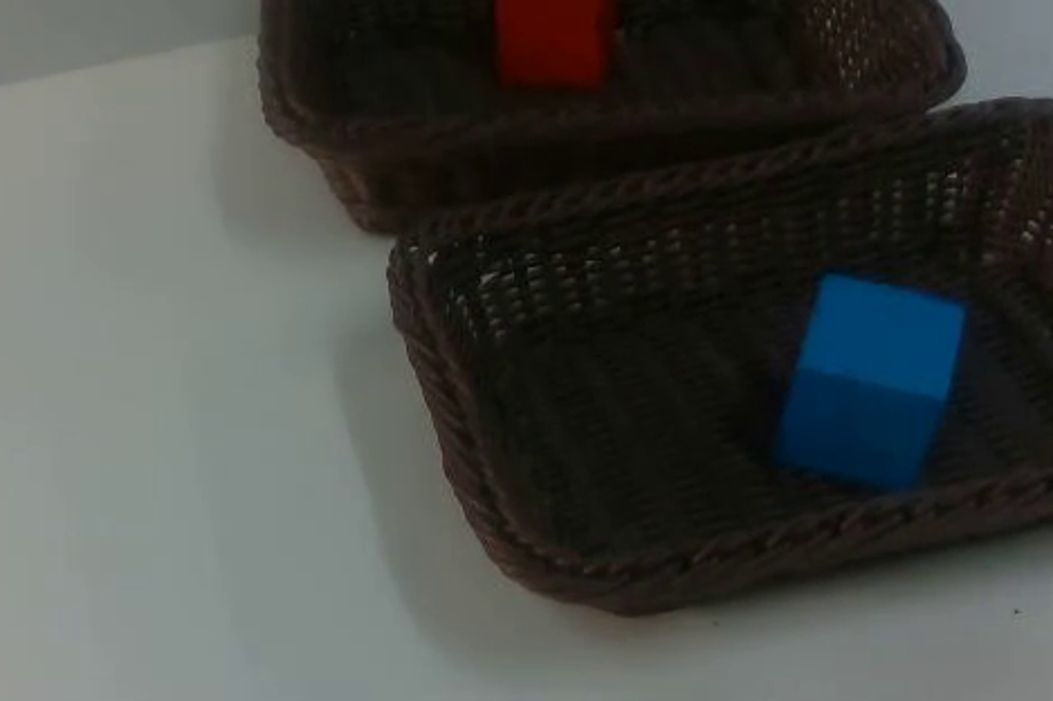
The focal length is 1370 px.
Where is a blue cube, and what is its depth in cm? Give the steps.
Pixel: (867, 380)
Edges: (845, 478), (900, 288)
Span in the image = sqrt((900 - 845)^2 + (478 - 288)^2) = 198 px
Physical span ≈ 6.9 cm
Depth = focal length * physical span / span in the image = 1370 * 6.9 / 198 = 47.7 cm
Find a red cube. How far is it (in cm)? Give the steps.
Pixel: (553, 16)
Edges: (495, 24), (614, 24)
Span in the image = 614 - 495 = 119 px
Physical span ≈ 5.5 cm
Depth = focal length * physical span / span in the image = 1370 * 5.5 / 119 = 63.3 cm
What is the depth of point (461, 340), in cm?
52.8
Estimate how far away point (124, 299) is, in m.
0.61
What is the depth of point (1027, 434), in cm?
51.0
